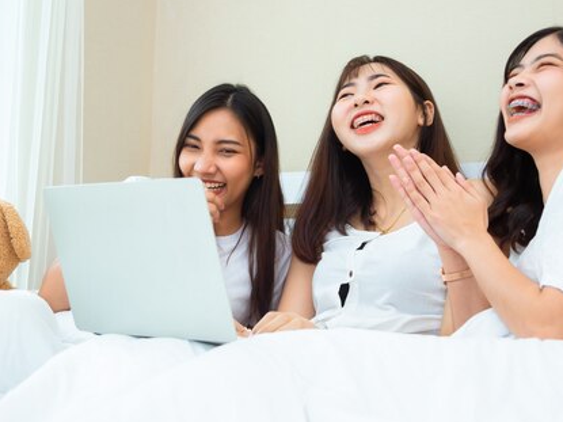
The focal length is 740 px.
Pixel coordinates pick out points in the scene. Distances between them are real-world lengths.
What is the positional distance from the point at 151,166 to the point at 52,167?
1.81ft

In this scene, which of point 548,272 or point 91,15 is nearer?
point 548,272

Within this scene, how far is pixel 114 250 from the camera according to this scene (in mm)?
1195

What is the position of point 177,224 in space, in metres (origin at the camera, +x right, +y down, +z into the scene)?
(-0.16, 0.02, 1.11)

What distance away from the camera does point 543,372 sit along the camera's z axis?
0.89 meters

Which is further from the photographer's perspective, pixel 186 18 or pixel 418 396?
pixel 186 18

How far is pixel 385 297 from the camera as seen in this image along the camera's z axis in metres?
1.59

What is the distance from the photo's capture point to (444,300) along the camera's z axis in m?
1.61

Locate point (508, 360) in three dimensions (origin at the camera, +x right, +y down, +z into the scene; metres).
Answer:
(0.28, 0.18, 0.92)

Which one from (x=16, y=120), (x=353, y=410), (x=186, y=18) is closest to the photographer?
(x=353, y=410)

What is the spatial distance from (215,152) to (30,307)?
0.77m

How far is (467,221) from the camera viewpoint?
4.25 feet

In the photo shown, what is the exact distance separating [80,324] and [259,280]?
578mm

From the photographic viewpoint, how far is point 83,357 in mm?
983

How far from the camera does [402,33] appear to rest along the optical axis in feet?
7.18

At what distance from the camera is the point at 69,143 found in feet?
8.07

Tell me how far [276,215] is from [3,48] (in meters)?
1.17

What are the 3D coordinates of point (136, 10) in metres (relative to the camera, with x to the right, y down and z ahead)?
(-0.57, -0.78, 2.84)

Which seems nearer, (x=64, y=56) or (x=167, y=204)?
(x=167, y=204)

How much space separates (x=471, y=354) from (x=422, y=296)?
2.24 feet

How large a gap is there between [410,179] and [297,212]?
1.81ft

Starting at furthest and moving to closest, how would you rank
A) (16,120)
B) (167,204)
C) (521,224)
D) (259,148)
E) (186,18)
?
(186,18) > (16,120) > (259,148) > (521,224) > (167,204)

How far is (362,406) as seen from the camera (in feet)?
2.70
